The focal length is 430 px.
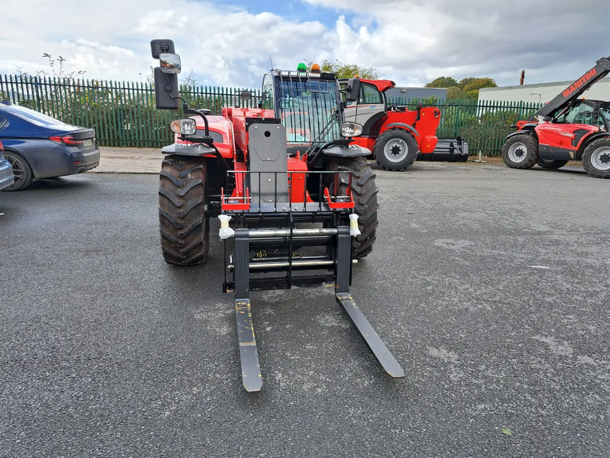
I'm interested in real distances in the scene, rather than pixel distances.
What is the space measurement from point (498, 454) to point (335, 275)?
1.84 m

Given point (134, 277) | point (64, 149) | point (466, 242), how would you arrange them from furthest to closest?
1. point (64, 149)
2. point (466, 242)
3. point (134, 277)

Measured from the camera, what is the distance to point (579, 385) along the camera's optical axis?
9.27 feet

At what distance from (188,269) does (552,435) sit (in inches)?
138

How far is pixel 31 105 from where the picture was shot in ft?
50.2

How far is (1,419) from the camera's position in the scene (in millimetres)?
2350

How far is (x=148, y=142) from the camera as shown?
1638 cm

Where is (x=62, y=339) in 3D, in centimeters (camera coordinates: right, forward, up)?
(-181, 318, -82)

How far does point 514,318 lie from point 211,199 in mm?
3483

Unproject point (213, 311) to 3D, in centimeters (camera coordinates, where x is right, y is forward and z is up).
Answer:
(-79, 370, -72)

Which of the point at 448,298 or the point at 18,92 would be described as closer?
the point at 448,298

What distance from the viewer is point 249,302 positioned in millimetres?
3477

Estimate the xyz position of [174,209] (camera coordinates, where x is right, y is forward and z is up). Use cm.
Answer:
(-128, 416, 19)

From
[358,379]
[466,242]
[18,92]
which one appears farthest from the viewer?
[18,92]

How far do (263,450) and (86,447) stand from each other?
0.91m

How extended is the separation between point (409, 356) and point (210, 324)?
1.58 metres

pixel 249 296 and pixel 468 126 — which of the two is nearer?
pixel 249 296

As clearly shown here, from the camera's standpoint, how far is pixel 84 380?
8.89 ft

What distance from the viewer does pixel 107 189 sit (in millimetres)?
8773

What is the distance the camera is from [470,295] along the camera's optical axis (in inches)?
167

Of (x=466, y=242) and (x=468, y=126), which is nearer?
(x=466, y=242)

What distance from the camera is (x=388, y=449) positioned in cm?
224

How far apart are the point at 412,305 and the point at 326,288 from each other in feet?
2.82
